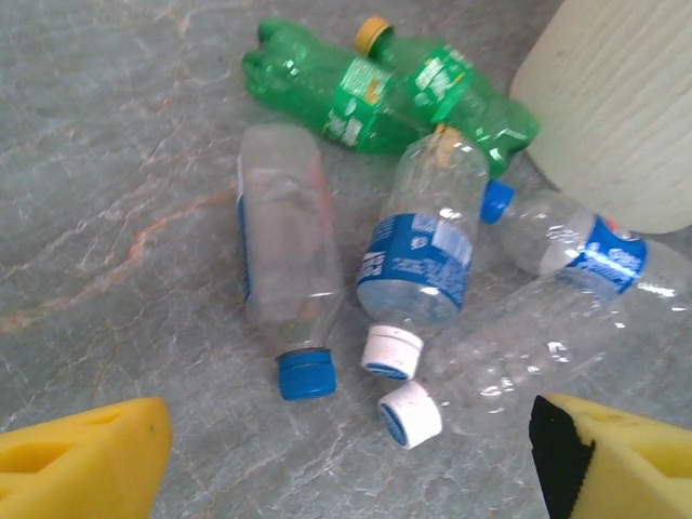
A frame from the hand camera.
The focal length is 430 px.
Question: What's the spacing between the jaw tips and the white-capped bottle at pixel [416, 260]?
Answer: Measured from the fingertips, the white-capped bottle at pixel [416, 260] is 6.0 inches away.

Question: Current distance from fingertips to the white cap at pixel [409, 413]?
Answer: Right now, the white cap at pixel [409, 413] is 5.4 inches from the gripper tips.

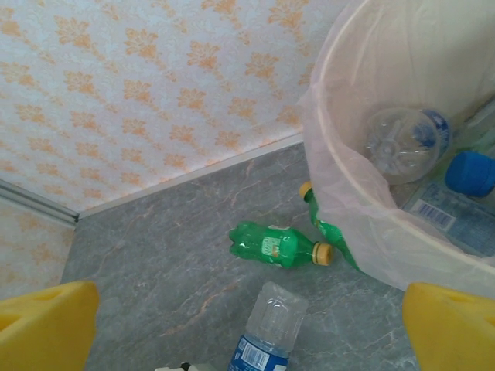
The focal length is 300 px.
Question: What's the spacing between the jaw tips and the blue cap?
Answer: Measured from the fingertips, the blue cap is 7.7 inches away.

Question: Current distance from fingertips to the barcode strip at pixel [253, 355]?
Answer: Right now, the barcode strip at pixel [253, 355] is 12.2 inches from the gripper tips.

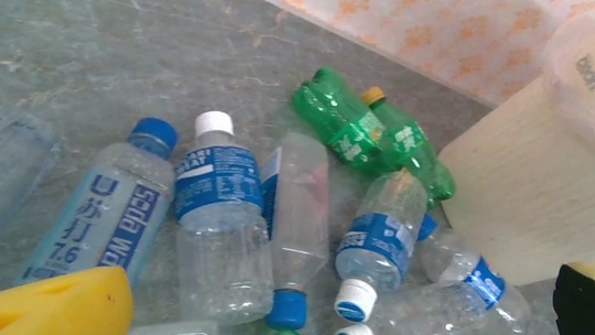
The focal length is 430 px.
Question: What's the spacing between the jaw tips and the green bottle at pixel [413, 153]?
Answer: Measured from the fingertips, the green bottle at pixel [413, 153] is 16.4 inches away.

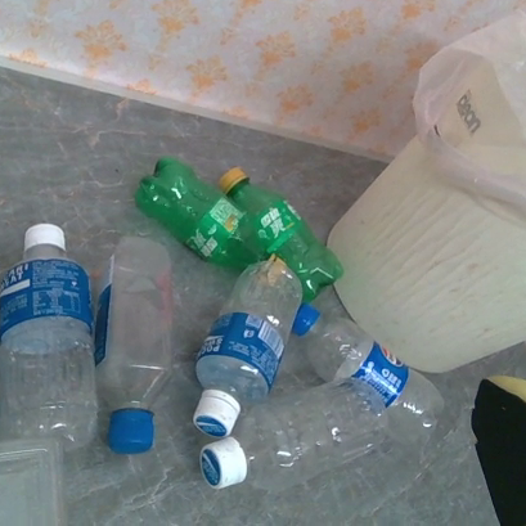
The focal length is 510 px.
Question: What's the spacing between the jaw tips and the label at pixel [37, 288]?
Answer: Measured from the fingertips, the label at pixel [37, 288] is 10.8 inches away.

